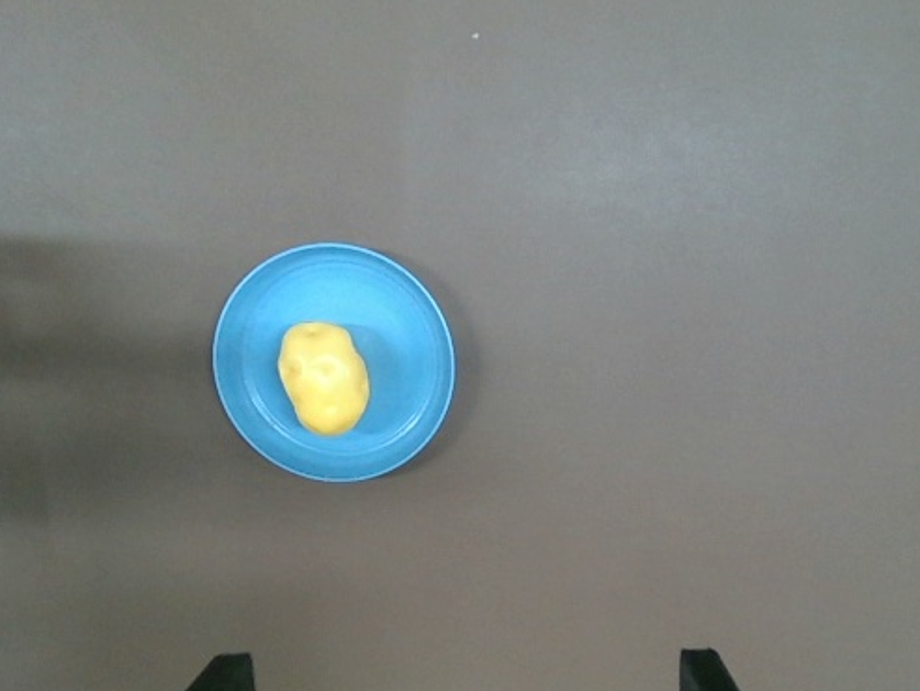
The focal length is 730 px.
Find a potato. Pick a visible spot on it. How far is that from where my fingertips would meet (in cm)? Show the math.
Where the fingertips would meet: at (468, 663), depth ≈ 16.4 cm
Potato: at (321, 374), depth ≈ 55.5 cm
Forward = object depth − fingertip depth = 55.5 − 16.4 = 39.1 cm
Right of the fingertips ≈ -13.8 cm
Down from the fingertips ≈ -8.0 cm
Straight-line distance = √(forward² + right² + down²) = √(39.1² + (-13.8)² + (-8.0)²) = 42.2 cm
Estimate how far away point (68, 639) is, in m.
0.67
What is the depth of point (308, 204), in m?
0.58
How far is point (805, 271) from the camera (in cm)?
60.0
